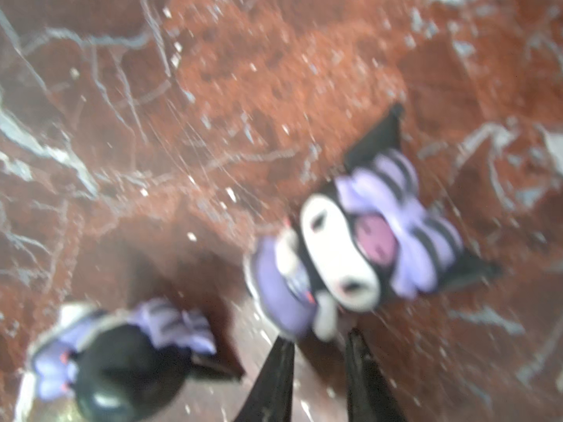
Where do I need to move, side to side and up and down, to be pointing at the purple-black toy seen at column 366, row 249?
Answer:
Right: 1 cm, up: 5 cm
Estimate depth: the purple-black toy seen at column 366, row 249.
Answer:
About 6 cm
